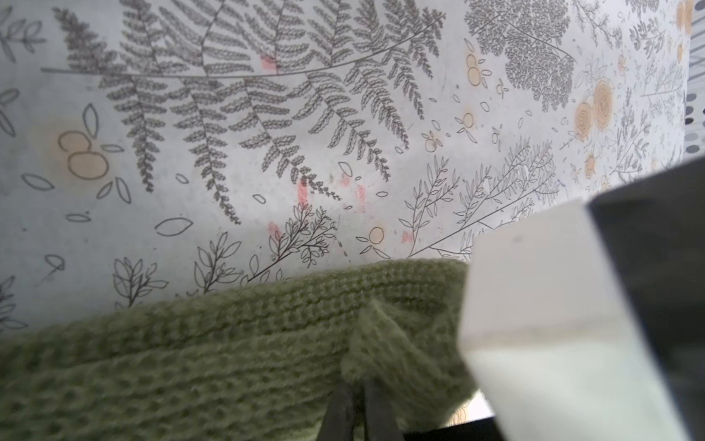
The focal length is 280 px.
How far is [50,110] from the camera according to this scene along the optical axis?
0.263 feet

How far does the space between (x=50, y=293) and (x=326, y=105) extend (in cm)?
10.8

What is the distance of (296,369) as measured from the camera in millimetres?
99

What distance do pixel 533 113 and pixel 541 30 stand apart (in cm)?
5.3

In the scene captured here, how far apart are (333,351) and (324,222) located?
49mm

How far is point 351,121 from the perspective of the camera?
0.421 feet

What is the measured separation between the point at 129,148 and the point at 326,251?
76 millimetres

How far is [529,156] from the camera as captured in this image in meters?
0.202

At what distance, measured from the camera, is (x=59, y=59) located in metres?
0.081

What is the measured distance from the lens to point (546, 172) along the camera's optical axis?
0.703ft

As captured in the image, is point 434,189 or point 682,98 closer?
point 434,189

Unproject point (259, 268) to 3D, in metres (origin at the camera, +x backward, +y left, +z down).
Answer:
(-0.110, 0.037, 0.018)

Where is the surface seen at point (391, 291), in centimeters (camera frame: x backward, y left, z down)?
(-12.0, -1.7, 2.9)

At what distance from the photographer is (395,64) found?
0.455 feet

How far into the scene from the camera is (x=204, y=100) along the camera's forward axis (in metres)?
0.099

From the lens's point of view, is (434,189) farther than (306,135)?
Yes

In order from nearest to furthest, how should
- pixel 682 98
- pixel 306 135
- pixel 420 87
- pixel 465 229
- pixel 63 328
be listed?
pixel 63 328
pixel 306 135
pixel 420 87
pixel 465 229
pixel 682 98

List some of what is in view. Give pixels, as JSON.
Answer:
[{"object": "olive-green knitted scarf", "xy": [166, 371]}]
